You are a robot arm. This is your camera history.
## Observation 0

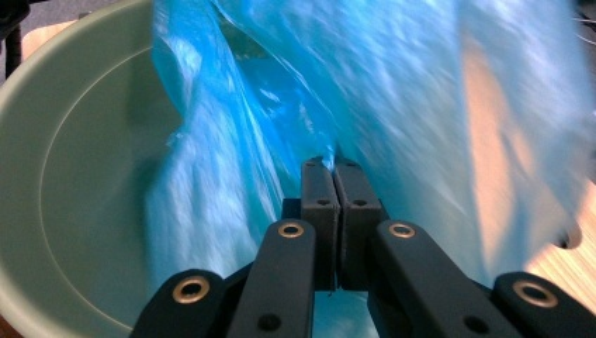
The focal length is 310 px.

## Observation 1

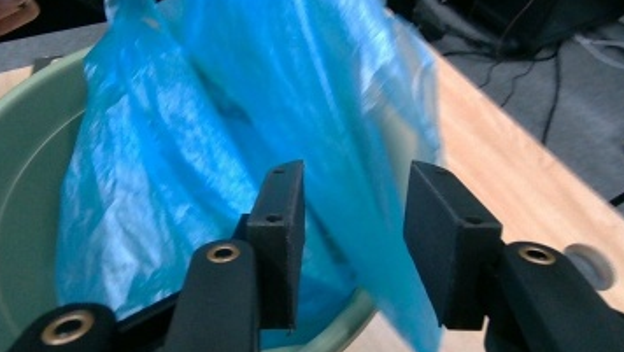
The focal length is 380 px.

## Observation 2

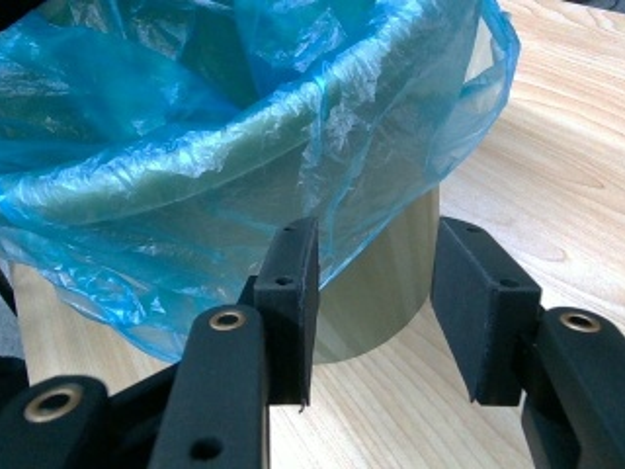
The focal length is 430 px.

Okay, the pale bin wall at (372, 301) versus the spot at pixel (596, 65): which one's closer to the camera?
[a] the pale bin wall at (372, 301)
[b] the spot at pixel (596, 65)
[a] the pale bin wall at (372, 301)
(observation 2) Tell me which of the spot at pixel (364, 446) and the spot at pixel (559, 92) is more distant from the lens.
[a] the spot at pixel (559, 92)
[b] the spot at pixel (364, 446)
[a] the spot at pixel (559, 92)
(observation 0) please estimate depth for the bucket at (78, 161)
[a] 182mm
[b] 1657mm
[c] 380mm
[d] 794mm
[a] 182mm
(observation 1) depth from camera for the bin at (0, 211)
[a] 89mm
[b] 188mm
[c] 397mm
[b] 188mm
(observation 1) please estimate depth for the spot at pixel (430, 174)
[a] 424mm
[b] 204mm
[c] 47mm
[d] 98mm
[d] 98mm
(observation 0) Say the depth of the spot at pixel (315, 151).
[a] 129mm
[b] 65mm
[a] 129mm
